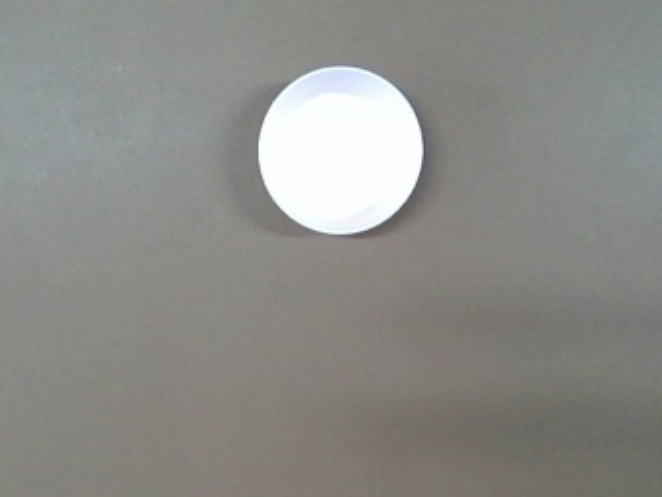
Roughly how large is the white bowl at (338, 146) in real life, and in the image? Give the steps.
True size ≈ 12.4 cm
Opposite edges: (340, 66), (340, 233)
Apparent size = 233 - 66 = 167 px
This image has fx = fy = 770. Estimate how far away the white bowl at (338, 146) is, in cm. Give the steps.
Depth = focal length · true size / apparent size = 770 · 12.4 / 167 = 57.2 cm
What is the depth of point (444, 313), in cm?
62.9
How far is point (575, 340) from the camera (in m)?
0.631
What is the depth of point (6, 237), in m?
0.620
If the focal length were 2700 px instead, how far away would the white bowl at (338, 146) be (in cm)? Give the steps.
Depth = focal length · true size / apparent size = 2700 · 12.4 / 167 = 200.5 cm
